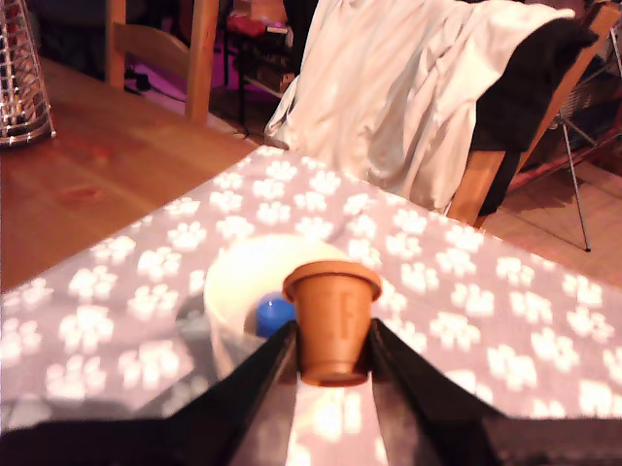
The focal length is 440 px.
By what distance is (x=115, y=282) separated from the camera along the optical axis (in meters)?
0.32

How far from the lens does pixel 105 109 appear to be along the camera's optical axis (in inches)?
22.88

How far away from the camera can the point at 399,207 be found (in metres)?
0.44

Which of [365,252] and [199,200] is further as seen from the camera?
[199,200]

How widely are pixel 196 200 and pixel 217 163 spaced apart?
3.20 inches

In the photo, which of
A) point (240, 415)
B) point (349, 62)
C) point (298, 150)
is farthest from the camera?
point (298, 150)

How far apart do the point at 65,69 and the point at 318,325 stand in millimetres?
747

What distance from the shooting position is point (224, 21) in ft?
8.73

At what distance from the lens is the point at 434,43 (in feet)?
1.69

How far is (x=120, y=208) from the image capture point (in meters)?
0.40

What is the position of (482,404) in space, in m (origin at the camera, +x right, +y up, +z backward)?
(0.031, -0.031, -0.081)

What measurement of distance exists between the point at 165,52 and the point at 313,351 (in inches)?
31.47

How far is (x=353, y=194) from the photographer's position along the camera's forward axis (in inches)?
17.56

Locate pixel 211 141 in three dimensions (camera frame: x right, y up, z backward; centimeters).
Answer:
(-12.4, 11.5, -52.9)

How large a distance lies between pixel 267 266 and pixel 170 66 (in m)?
0.66

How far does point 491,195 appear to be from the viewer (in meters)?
0.57

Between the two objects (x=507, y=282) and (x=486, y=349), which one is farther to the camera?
(x=507, y=282)

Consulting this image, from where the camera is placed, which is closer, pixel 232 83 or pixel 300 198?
pixel 300 198

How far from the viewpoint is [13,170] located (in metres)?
0.44

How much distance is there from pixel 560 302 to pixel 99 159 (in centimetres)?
46.0

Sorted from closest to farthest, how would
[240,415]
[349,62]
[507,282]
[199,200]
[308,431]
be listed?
[240,415]
[308,431]
[507,282]
[199,200]
[349,62]

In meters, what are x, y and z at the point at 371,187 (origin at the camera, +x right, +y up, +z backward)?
(0.060, 0.051, -0.456)

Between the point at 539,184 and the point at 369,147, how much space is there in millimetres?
1792
